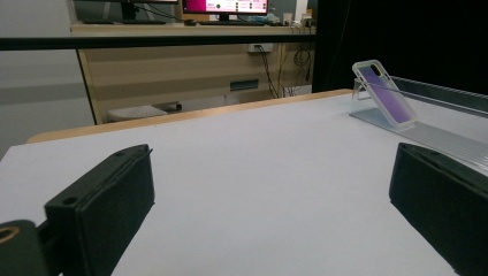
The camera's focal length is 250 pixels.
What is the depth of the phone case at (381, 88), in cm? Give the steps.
Real size ≈ 15.2 cm
Opposite edges: (362, 60), (407, 126)
Size in the image = √((407 - 362)² + (126 - 60)²) = 80 px
Distance = focal length × real size / size in the image = 250 × 15.2 / 80 = 47.5 cm
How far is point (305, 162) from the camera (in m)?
0.332
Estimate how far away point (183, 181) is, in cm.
28.7
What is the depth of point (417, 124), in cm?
46.0
